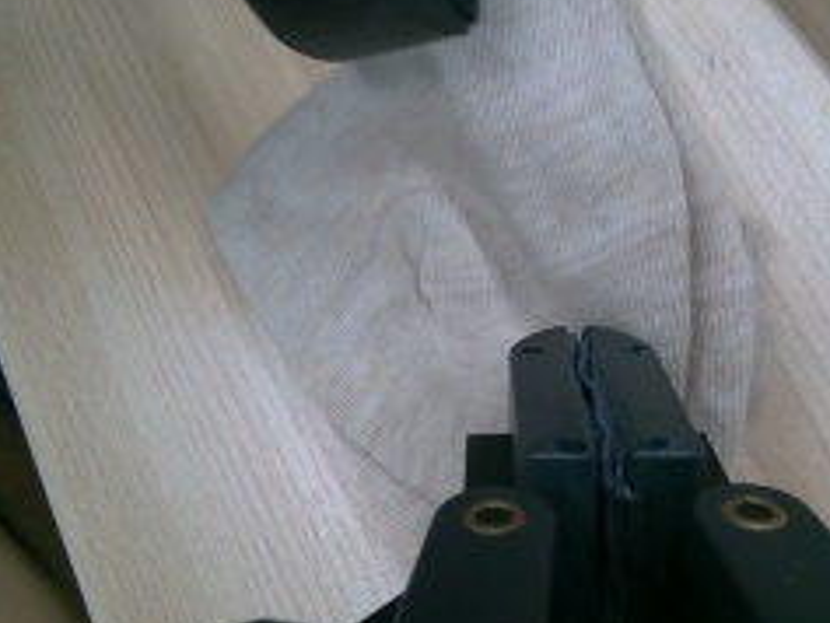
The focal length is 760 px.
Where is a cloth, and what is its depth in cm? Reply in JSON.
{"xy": [506, 246], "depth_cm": 14.0}
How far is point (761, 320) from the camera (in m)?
0.132
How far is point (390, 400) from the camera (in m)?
0.140
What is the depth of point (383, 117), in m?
0.152
